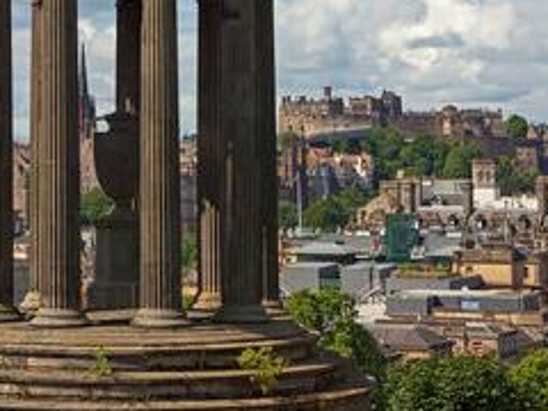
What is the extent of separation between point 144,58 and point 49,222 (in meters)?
2.49

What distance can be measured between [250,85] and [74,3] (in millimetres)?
2695

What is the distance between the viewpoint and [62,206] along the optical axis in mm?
23588

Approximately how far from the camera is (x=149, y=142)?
23317 mm

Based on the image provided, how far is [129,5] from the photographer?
26669 mm

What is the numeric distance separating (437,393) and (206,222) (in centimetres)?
2539

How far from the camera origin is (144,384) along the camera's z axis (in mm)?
22213

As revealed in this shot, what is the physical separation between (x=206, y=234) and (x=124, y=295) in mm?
1568

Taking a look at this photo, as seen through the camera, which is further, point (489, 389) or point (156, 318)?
point (489, 389)

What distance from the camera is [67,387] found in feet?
73.1

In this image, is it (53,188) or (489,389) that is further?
(489,389)

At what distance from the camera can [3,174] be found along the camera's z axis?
24269 mm

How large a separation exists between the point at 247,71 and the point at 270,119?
1.11m

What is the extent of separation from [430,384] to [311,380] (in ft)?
87.7

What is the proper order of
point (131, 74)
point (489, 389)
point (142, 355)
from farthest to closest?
point (489, 389), point (131, 74), point (142, 355)

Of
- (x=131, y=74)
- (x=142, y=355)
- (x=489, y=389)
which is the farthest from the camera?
(x=489, y=389)

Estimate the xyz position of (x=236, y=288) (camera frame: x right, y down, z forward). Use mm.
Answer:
(-502, 1104, 24183)

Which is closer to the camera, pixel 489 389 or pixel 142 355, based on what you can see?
pixel 142 355

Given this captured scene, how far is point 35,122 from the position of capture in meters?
23.5

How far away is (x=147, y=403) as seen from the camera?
2212 centimetres

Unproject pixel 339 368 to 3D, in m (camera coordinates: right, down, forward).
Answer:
(0.86, 2.17, 24.49)

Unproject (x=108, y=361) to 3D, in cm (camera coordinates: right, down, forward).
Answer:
(-204, 193, 2242)

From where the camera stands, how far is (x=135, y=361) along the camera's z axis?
73.8ft
